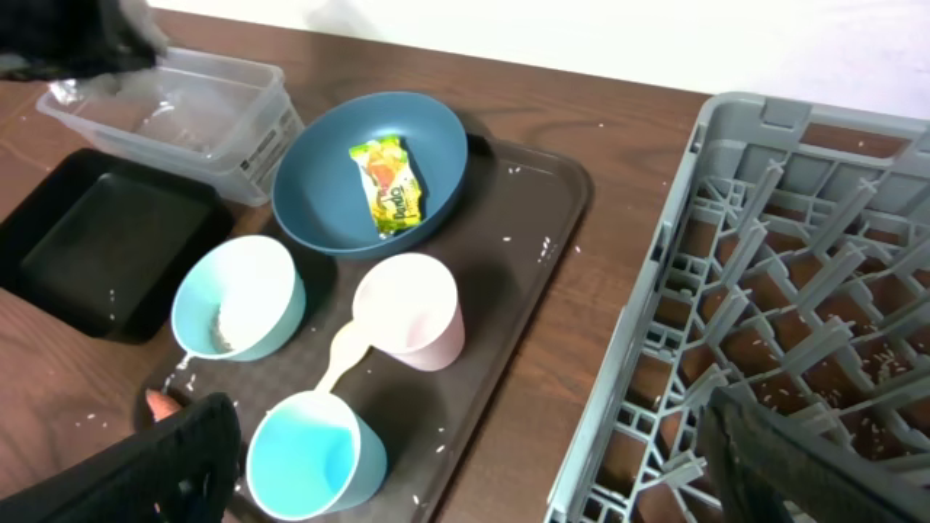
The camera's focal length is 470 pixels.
After turning this image 90 degrees to the left, is the light blue cup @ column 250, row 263 in the bottom or top half?
bottom

Which way should a virtual pan shift the view, right or left, so that the light blue cup drifts toward the edge?
right

Scanning the photo from top to bottom, do you reach the yellow wrapper after the light blue cup?
no

Suppose a haze effect is added that grows stronger toward the top of the picture; which of the light blue cup or the yellow wrapper looks hazier?
the yellow wrapper

